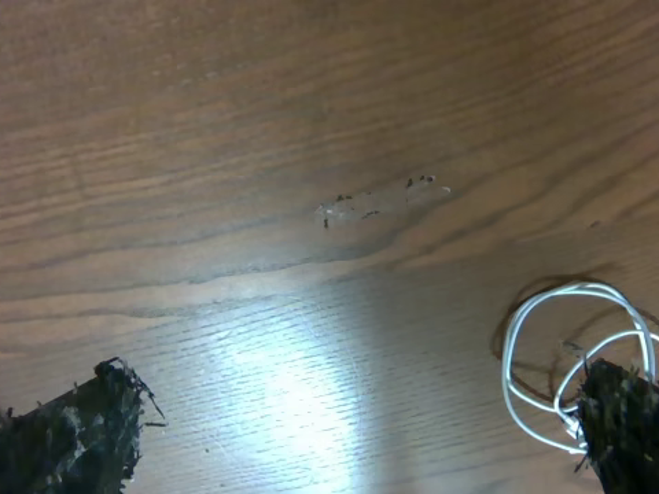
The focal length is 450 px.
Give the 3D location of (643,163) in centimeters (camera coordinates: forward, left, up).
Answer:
(26.2, -19.2, 5.1)

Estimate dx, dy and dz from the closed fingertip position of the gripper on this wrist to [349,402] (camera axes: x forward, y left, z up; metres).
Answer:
(0.207, -0.010, -0.071)

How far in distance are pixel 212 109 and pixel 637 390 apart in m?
0.232

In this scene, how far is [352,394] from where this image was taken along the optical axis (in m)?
0.300

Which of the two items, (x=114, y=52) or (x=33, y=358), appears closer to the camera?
(x=114, y=52)

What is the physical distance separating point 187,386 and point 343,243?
14.0 cm

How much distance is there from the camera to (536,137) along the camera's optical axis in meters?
0.256

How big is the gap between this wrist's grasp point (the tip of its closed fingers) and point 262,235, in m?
0.184

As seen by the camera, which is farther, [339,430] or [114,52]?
[339,430]

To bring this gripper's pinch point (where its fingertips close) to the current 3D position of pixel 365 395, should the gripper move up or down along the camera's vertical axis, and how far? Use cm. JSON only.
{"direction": "down", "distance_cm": 6.6}

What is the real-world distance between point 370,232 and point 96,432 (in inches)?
7.99

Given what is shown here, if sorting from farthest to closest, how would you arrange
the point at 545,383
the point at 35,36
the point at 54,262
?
the point at 545,383, the point at 54,262, the point at 35,36

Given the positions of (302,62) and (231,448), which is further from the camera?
(231,448)

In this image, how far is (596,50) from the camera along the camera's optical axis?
243 mm

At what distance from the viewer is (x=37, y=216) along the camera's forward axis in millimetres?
262

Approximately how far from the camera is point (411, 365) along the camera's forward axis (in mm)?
295

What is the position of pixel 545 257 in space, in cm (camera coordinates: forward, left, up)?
(27.7, -13.8, -0.7)

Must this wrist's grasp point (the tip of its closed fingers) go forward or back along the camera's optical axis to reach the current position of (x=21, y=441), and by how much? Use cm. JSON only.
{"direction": "back", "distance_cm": 2.9}

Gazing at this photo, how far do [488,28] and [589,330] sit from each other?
20.4cm

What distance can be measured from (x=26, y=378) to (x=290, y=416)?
17.0 cm

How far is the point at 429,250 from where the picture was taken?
274mm

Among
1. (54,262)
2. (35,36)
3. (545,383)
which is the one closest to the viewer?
(35,36)

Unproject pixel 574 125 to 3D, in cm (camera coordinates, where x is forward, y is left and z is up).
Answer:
(25.5, -14.5, 7.2)

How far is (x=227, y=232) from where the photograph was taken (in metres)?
0.268

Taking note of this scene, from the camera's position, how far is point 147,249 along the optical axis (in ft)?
0.883

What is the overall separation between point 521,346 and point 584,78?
0.171 m

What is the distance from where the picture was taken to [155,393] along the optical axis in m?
0.296
